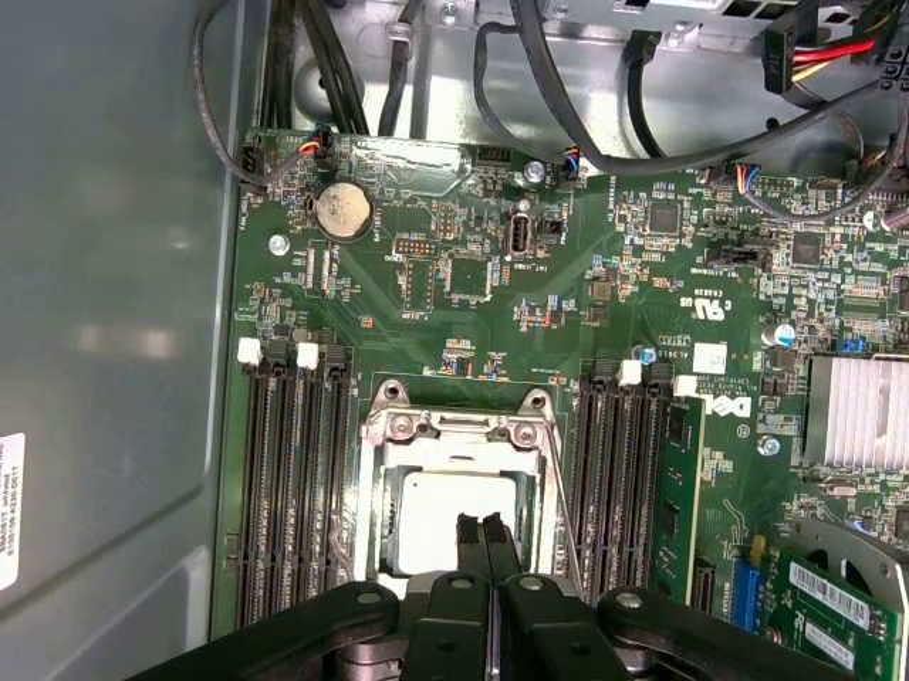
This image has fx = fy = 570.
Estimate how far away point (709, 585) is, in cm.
21.4
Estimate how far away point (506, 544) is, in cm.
14.3
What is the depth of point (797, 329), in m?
0.223
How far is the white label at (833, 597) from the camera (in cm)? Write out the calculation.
True size ≈ 3.1 cm
Endpoints: (790, 571), (870, 620)
Size in the image = √((870 - 790)² + (620 - 571)²) = 94 px
Depth = focal length · true size / size in the image = 570 · 3.1 / 94 = 18.8 cm
